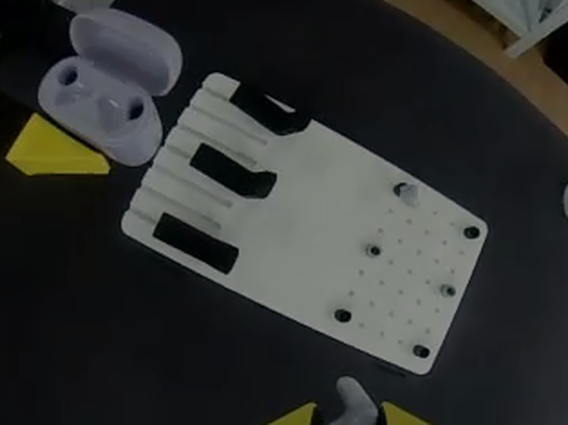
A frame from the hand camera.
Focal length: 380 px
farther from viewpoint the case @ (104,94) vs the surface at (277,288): the surface at (277,288)
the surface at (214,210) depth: 31 centimeters
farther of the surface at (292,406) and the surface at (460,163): the surface at (460,163)
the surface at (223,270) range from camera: 27 centimeters
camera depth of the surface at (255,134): 32 centimeters
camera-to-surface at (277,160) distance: 32 centimeters
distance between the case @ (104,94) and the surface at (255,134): 21 centimeters
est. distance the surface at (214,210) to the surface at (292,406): 18 centimeters
